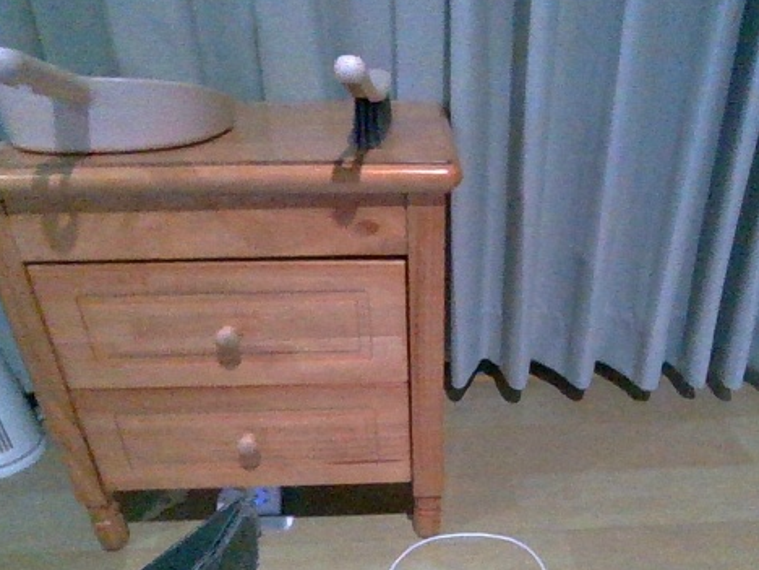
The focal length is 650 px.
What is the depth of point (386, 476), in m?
0.81
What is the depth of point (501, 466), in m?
1.04
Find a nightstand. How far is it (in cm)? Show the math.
Location: (221, 336)
Edge pixels: (14, 333), (444, 315)
Size in the image = √((444 − 14)² + (333 − 315)²) = 430 px
Physical size ≈ 44.9 cm
Distance from the camera = focal length × physical size / size in the image = 650 × 44.9 / 430 = 67.9 cm
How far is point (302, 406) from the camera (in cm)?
74.2
